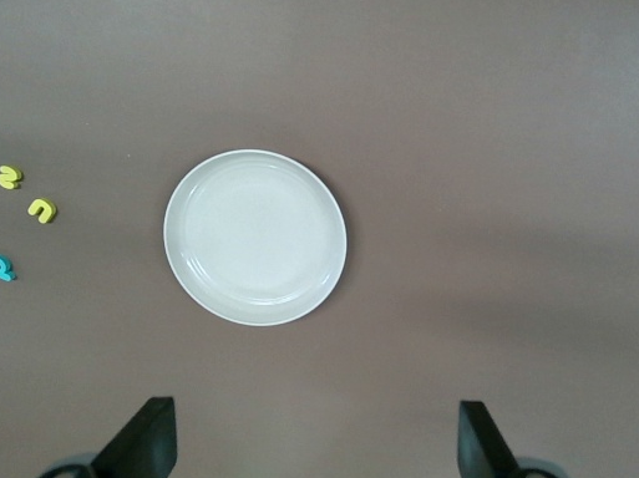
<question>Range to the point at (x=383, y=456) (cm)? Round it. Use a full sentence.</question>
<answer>The point at (x=383, y=456) appears at a camera distance of 62 centimeters.</answer>
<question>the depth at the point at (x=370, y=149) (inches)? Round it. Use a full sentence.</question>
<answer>The point at (x=370, y=149) has a depth from the camera of 20 inches.</answer>
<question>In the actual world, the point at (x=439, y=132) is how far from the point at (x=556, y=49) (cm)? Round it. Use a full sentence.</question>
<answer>In the real scene, the point at (x=439, y=132) and the point at (x=556, y=49) are separated by 14 centimeters, point to point.</answer>
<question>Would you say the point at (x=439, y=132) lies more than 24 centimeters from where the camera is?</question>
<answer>Yes</answer>
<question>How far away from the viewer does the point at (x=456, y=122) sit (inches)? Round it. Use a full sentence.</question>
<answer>The camera is separated from the point at (x=456, y=122) by 19 inches.</answer>
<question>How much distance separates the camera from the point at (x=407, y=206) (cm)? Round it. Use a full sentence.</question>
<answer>Measured from the camera, the point at (x=407, y=206) is 52 centimeters away.</answer>
